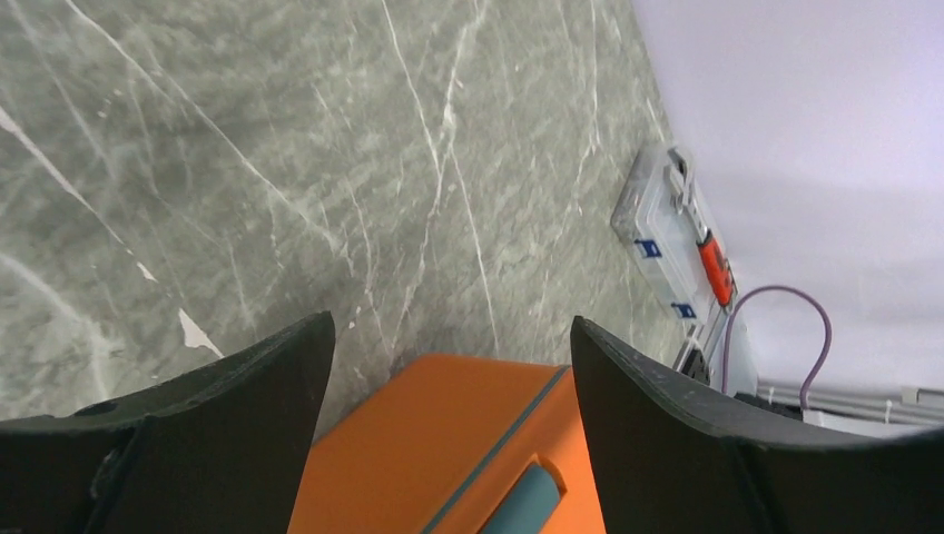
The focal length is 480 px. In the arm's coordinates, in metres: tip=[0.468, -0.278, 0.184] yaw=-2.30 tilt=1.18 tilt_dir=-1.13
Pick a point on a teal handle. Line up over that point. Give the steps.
Teal handle: pixel (525, 508)
Going straight down, the gripper lands at: (258, 326)
Gap right in the image ~ 0.055 m
Gap up in the image ~ -0.071 m
Image right, in the arm's axes = (cos(yaw), sin(yaw)) = (cos(-2.30), sin(-2.30)) = (-0.666, -0.746)
Image up, in the arm's axes = (-sin(yaw), cos(yaw)) = (0.746, -0.666)
Move = gap right * image right + gap up * image up = 0.055 * (-0.666, -0.746) + (-0.071) * (0.746, -0.666) = (-0.090, 0.006) m
Target = tip + move = (0.468, -0.278) + (-0.090, 0.006) = (0.378, -0.272) m
Distance to move = sqrt((-0.090)**2 + 0.006**2) = 0.090 m
Lined up before the move (within 0.02 m)? 0.090 >= 0.02, so no
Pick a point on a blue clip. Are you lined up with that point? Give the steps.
Blue clip: pixel (650, 249)
Going straight down, the gripper lands at: (258, 326)
Gap right in the image ~ 0.399 m
Gap up in the image ~ 0.089 m
Image right, in the arm's axes = (cos(yaw), sin(yaw)) = (cos(-2.30), sin(-2.30)) = (-0.666, -0.746)
Image up, in the arm's axes = (-sin(yaw), cos(yaw)) = (0.746, -0.666)
Move = gap right * image right + gap up * image up = 0.399 * (-0.666, -0.746) + 0.089 * (0.746, -0.666) = (-0.199, -0.357) m
Target = tip + move = (0.468, -0.278) + (-0.199, -0.357) = (0.269, -0.635) m
Distance to move = sqrt((-0.199)**2 + (-0.357)**2) = 0.409 m
Lined up (within 0.02 m)? 0.409 >= 0.02, so no
